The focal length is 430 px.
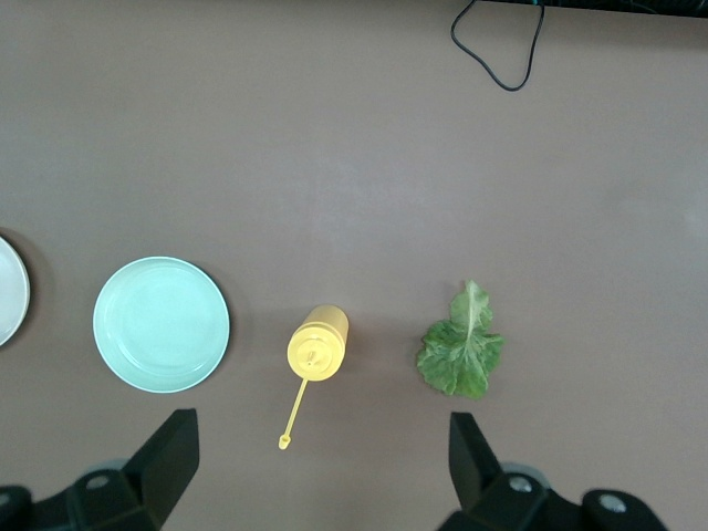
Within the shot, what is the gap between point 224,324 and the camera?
0.623 m

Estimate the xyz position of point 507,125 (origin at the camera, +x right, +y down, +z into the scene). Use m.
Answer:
(0.216, -0.204, 0.613)

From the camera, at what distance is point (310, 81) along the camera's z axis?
0.617 metres

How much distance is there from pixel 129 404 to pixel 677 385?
2.683 feet

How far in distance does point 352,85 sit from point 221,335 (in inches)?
16.13

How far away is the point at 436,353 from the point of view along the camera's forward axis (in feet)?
2.029

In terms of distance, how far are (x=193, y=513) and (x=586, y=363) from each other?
637mm

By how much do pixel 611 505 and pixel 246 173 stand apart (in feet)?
1.985

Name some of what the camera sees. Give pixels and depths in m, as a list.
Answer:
- yellow squeeze bottle (318, 343): 0.461 m
- lettuce leaf (461, 354): 0.614 m
- empty beige plate (9, 290): 0.630 m
- empty mint-green plate (162, 324): 0.633 m

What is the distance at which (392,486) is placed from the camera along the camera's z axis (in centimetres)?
64.1

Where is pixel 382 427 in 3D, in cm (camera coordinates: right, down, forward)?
(3.8, 23.9, 63.8)

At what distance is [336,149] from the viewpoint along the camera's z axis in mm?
621

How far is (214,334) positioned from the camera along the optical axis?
63.1 cm

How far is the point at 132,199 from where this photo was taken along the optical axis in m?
0.632

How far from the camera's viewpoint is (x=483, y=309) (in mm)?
623
